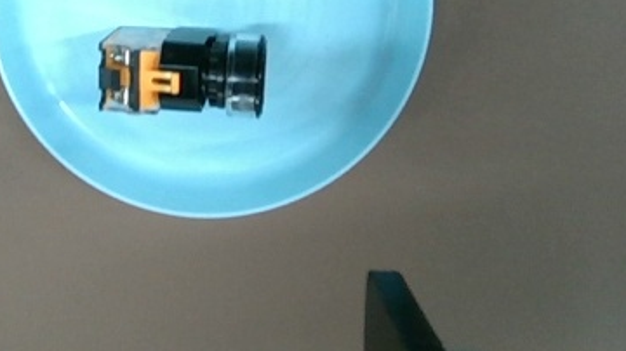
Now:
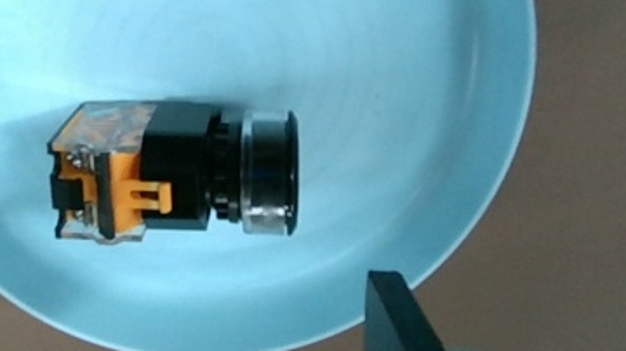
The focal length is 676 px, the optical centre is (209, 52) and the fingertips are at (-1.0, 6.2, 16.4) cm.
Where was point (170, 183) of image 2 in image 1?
[179, 73]
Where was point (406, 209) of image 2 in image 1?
[343, 118]
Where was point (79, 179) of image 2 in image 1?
[117, 70]
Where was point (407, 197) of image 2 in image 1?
[344, 110]
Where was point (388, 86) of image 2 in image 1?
[335, 30]
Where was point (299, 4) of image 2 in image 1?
out of view
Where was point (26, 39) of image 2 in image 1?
out of view
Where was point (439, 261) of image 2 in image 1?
[364, 152]
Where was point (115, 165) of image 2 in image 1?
[143, 60]
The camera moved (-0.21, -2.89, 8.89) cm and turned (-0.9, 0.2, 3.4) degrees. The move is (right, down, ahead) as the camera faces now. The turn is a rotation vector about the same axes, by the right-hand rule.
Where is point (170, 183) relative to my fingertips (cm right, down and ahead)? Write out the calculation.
Match in image 1: (179, 73)
Lens distortion: small
With the camera's turn undone = (179, 73) rotated by (0.9, -0.2, -3.4) degrees = (178, 64)
Shift in y = 64 - 183 = -119 px
Pixels from centre = 64 - 52 = 12 px
Depth = (focal length · move down - pixels from centre · move ahead) / shift = (676 · (-2.89) - 12 · 8.89) / (-119) = (-1953.64 - 106.68) / (-119) = -2060.32 / (-119) = 17.3 cm
Right of the camera = (x - centre x) · depth / focal length = (170 - 209) · 17.3 / 676 = -1.0 cm
Down from the camera = (y - centre y) · depth / focal length = (183 - 52) · 17.3 / 676 = 3.4 cm
Offset = (right, down, depth) - fingertips = (-1.0, 3.4, 17.3) - (-1.0, 6.2, 16.4) = (0.0, -2.8, 0.9) cm
Would closing now pinch that exact spot? no
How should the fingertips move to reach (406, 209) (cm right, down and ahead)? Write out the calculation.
Match in image 1: (343, 118)
Lens distortion: small
With the camera's turn undone = (343, 118) rotated by (0.9, -0.2, -3.4) degrees = (344, 99)
Shift in y = 99 - 209 = -110 px
Pixels from centre = 99 - 52 = 47 px
Depth = (focal length · move down - pixels from centre · move ahead) / shift = (676 · (-2.89) - 47 · 8.89) / (-110) = (-1953.64 - 417.83) / (-110) = -2371.47 / (-110) = 21.6 cm
Right of the camera = (x - centre x) · depth / focal length = (406 - 209) · 21.6 / 676 = 6.3 cm
Down from the camera = (y - centre y) · depth / focal length = (209 - 52) · 21.6 / 676 = 5.0 cm
Offset = (right, down, depth) - fingertips = (6.3, 5.0, 21.6) - (-1.0, 6.2, 16.4) = (7.3, -1.2, 5.2) cm
Would closing now pinch that exact spot? no
